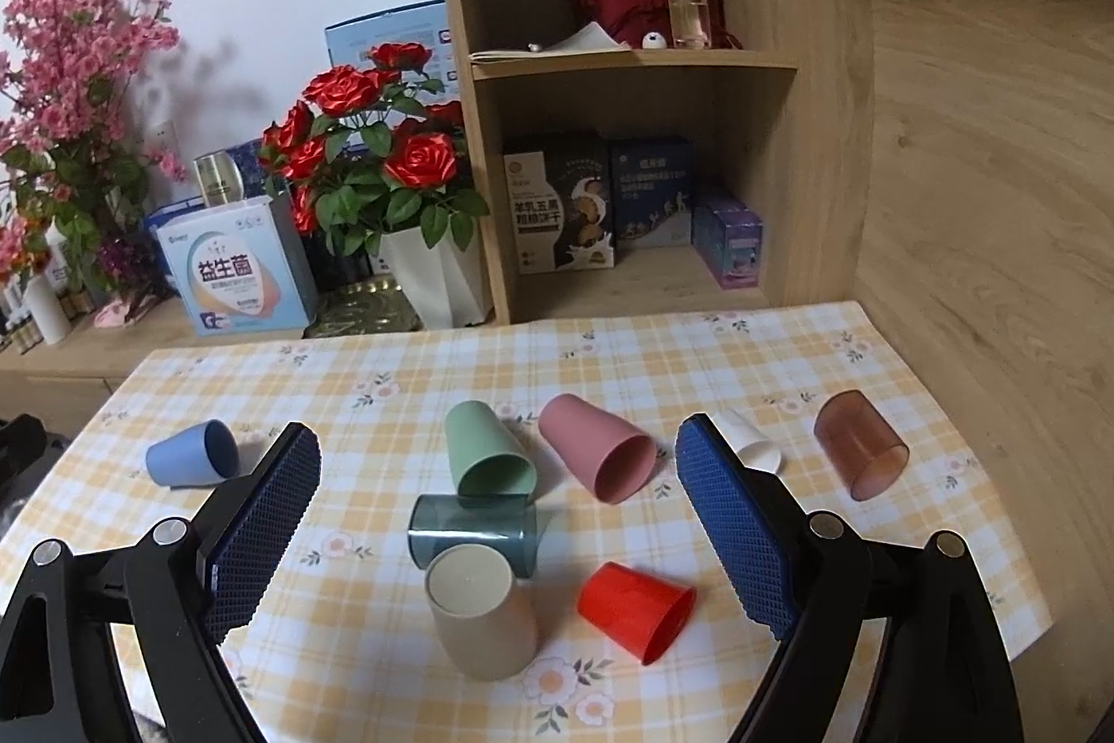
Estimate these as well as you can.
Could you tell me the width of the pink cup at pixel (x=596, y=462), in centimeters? 6.3 centimeters
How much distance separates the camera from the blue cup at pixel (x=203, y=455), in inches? 17.2 inches
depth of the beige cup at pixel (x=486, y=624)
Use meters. 0.240 meters
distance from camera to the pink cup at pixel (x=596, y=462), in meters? 0.381 meters
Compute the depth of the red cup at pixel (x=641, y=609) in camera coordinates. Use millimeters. 261 millimeters
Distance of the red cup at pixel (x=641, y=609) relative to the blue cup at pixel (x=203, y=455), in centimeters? 44.0 centimeters
